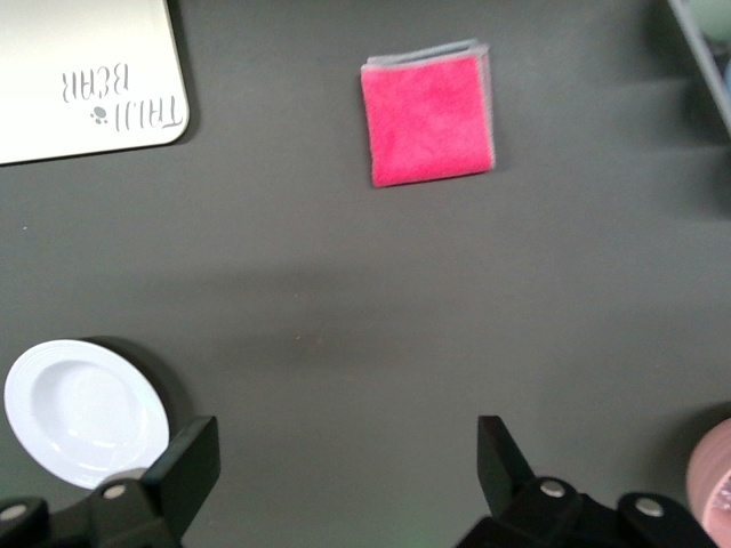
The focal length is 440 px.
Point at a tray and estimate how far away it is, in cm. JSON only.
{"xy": [80, 80], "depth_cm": 47.2}
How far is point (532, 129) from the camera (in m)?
0.44
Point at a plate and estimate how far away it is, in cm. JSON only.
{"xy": [85, 412], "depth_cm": 58.8}
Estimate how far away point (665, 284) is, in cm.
46.3
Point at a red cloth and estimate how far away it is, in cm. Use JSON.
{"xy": [428, 119], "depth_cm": 43.0}
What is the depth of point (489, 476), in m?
0.13
